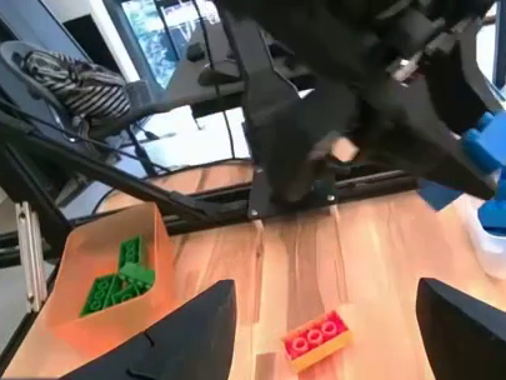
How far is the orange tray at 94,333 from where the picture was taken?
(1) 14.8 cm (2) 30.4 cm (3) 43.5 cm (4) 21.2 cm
3
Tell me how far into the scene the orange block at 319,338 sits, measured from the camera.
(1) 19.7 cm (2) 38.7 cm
2
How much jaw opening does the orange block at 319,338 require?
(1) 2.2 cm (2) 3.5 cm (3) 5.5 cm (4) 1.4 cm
2
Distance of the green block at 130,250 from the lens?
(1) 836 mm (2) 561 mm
2
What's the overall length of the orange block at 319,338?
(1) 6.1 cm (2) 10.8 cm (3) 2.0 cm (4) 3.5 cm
1
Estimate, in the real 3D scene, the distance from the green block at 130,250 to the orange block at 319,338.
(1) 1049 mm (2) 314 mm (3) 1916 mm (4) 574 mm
2
